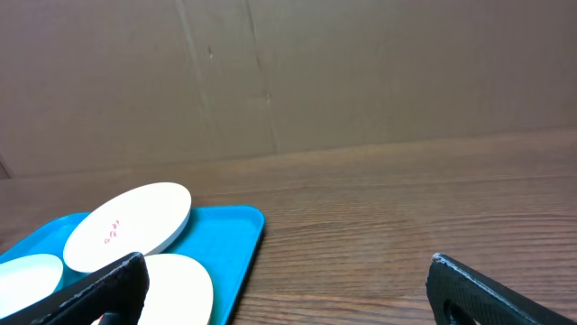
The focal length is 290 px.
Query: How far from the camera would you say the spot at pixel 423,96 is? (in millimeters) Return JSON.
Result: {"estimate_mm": 544}
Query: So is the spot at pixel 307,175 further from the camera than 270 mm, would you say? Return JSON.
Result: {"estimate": true}
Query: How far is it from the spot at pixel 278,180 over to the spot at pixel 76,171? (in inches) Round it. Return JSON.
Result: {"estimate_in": 24}
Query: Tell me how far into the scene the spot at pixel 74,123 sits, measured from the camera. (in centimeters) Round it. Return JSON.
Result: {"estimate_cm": 73}
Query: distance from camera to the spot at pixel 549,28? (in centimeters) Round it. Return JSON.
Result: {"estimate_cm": 46}
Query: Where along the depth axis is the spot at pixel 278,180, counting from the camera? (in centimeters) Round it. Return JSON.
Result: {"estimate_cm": 55}
